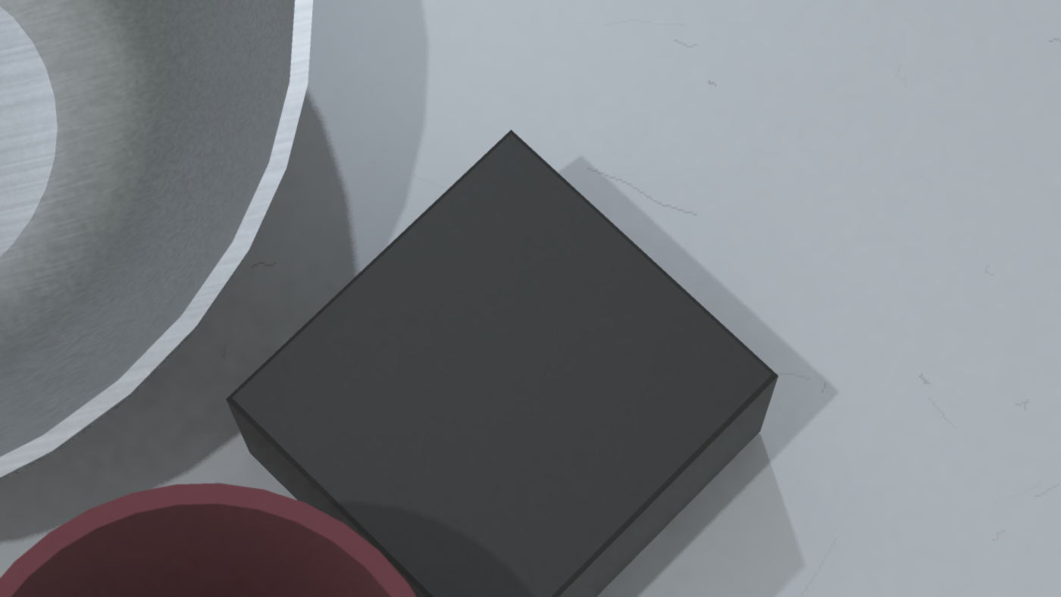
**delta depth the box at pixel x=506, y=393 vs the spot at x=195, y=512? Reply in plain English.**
55 mm behind.

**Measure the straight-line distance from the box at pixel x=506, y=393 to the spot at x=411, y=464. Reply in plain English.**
roughly 20 mm

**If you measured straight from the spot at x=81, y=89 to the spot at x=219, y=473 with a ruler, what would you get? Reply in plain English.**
The distance is about 77 mm.

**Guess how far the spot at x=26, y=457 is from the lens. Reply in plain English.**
Around 398 mm.

